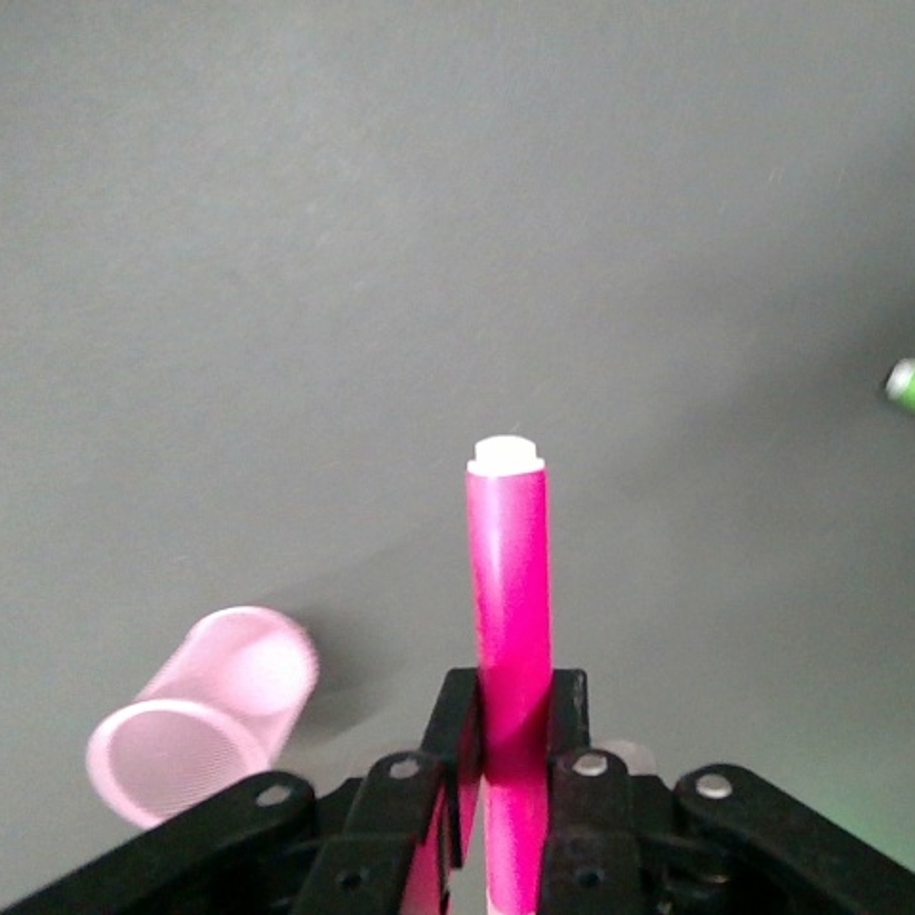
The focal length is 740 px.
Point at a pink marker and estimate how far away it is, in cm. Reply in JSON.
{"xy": [506, 481], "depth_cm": 13.2}
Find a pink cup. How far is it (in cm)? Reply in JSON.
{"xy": [212, 719], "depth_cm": 38.2}
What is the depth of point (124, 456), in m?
0.428
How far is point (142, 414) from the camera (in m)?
0.419
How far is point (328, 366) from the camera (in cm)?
40.9
